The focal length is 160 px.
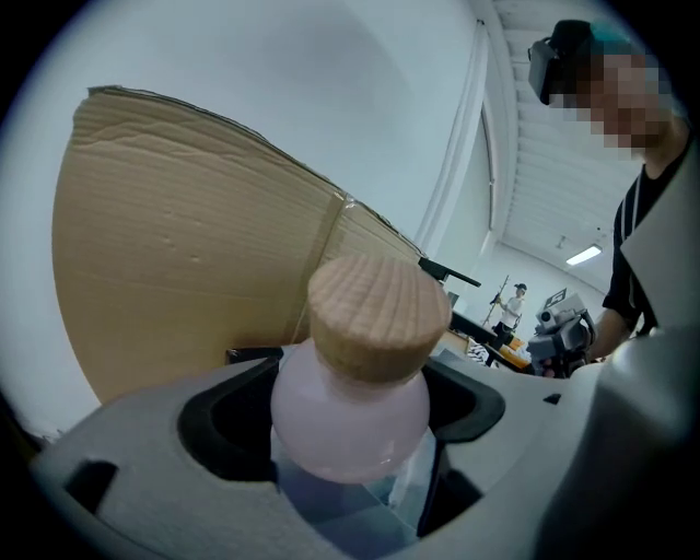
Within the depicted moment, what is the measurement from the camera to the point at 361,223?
23.0cm

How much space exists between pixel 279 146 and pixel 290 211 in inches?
2.83

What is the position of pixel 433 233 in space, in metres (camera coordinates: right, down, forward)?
(0.231, -0.122, 0.417)

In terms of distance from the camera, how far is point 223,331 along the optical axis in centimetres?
15.5

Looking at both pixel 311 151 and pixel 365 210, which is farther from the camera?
pixel 365 210

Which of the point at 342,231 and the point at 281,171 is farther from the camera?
the point at 342,231

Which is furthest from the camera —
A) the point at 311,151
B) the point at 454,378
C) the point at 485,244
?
the point at 485,244

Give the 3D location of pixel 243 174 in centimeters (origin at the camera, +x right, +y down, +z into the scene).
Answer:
(-9.6, -9.4, 12.0)

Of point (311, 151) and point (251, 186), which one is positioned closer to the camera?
point (251, 186)

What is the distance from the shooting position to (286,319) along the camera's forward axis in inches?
8.06

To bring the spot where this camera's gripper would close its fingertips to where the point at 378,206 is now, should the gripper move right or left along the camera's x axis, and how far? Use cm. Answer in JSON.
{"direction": "right", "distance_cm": 4.5}

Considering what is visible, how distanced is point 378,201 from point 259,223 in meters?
0.205

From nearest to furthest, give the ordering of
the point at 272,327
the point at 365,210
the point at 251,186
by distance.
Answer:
the point at 251,186, the point at 272,327, the point at 365,210

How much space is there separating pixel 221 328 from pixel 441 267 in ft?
0.999

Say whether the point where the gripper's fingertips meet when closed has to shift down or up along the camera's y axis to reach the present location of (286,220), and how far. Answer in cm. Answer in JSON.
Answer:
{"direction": "up", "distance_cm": 11.4}

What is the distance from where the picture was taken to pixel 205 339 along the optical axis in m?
0.142

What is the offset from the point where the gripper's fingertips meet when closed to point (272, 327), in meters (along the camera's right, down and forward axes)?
(-0.105, 0.010, 0.085)

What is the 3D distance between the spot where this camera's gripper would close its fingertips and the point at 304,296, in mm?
125

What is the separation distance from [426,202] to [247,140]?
0.411 metres

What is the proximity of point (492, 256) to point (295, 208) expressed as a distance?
14.731 ft

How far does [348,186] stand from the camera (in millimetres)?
219

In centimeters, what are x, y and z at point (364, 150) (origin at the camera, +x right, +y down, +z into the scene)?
(2.3, -19.1, 21.1)

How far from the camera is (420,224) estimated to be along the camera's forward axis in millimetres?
406

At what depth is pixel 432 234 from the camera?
16.41 inches

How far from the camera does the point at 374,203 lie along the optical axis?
10.54 inches

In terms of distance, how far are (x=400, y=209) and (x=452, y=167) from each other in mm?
268

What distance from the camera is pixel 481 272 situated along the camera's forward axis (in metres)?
3.127
